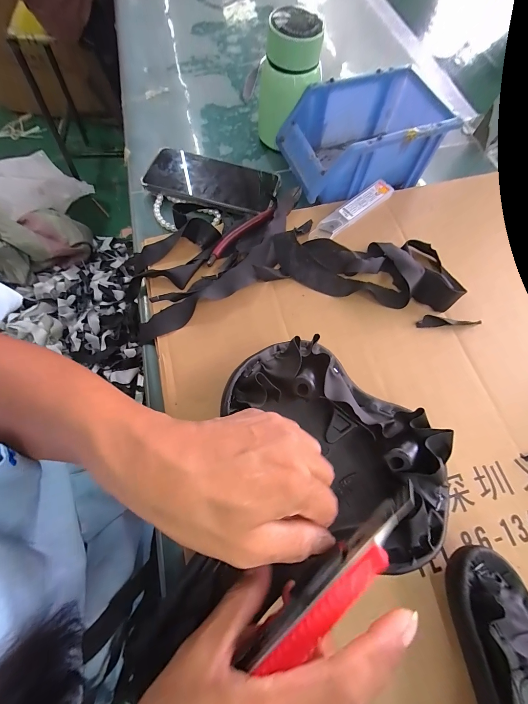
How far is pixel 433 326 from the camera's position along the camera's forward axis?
11.40 inches

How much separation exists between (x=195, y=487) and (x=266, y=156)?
1.451ft

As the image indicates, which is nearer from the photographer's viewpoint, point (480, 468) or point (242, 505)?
point (242, 505)

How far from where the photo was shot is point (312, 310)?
11.54 inches

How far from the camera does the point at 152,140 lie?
41.8 cm

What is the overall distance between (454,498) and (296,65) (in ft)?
1.579

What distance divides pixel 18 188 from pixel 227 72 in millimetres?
1071

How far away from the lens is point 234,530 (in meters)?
0.125

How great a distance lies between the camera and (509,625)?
0.174 metres

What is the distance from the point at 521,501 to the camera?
0.772ft

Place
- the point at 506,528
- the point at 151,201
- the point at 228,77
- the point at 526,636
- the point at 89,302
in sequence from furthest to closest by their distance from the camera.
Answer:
the point at 89,302, the point at 228,77, the point at 151,201, the point at 506,528, the point at 526,636

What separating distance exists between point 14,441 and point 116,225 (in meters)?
1.565

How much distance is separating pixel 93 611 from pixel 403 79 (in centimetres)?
70.5

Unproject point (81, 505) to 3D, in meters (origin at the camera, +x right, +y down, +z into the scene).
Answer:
(-0.201, 0.169, 0.309)

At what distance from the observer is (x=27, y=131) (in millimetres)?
1669

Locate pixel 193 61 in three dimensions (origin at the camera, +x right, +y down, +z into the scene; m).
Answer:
(-0.123, -0.510, 0.491)

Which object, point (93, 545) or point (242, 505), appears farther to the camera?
point (93, 545)

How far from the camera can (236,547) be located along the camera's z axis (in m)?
0.127

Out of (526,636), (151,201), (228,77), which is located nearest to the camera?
(526,636)

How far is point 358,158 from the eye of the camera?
30.8 cm

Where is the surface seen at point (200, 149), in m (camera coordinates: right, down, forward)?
(-0.094, -0.298, 0.412)

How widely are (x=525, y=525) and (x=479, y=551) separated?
75mm
